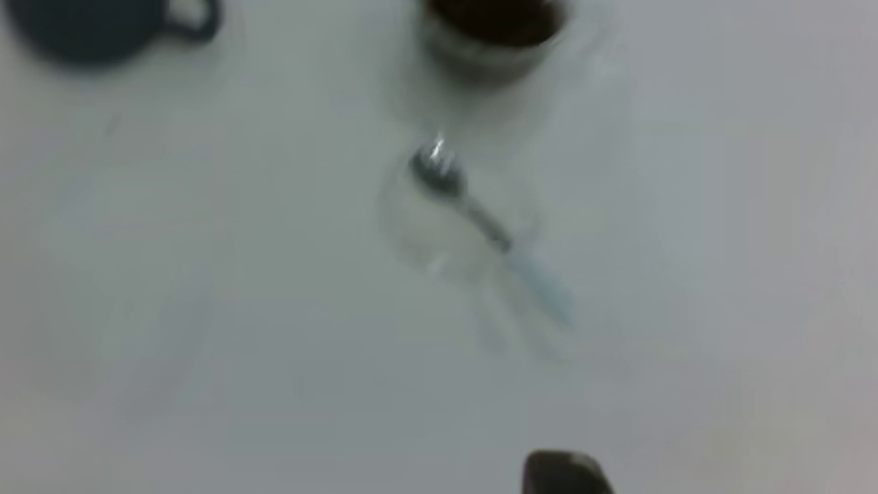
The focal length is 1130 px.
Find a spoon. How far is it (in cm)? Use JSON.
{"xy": [437, 168], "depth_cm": 59.9}
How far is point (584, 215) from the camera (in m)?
0.59
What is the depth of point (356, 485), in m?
0.50
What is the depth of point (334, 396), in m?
0.52
